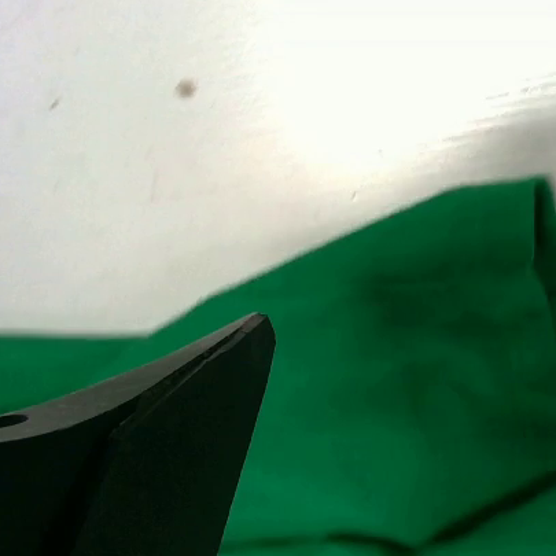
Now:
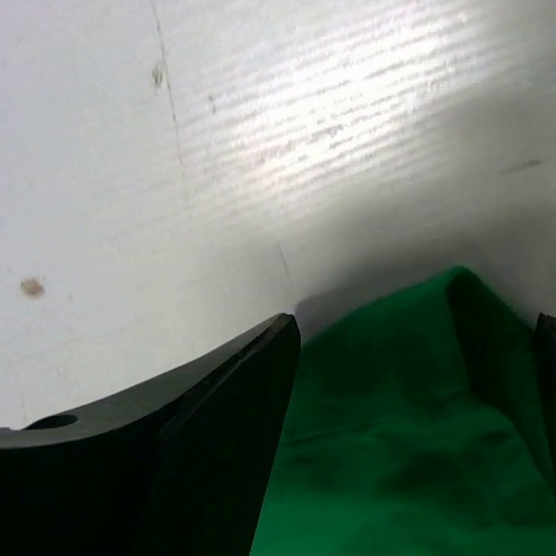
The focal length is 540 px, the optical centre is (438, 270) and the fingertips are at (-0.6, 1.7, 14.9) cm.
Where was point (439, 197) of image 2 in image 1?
[520, 84]
